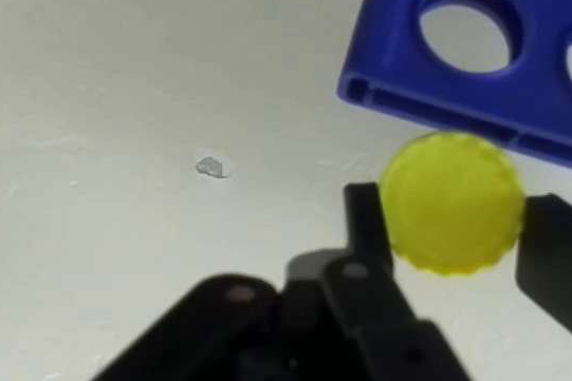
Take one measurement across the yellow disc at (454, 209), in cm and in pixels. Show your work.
Physical size ~ 3.1 cm
Opposite edges: (439, 132), (467, 274)
Size in the image = sqrt((467 - 439)**2 + (274 - 132)**2) = 145 px
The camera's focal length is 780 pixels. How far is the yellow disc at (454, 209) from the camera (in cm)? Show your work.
Depth = focal length * physical size / size in the image = 780 * 3.1 / 145 = 16.7 cm
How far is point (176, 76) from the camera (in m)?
0.364
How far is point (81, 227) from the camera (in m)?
0.336
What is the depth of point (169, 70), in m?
0.365
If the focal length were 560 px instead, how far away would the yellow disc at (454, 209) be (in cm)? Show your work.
Depth = focal length * physical size / size in the image = 560 * 3.1 / 145 = 12.0 cm
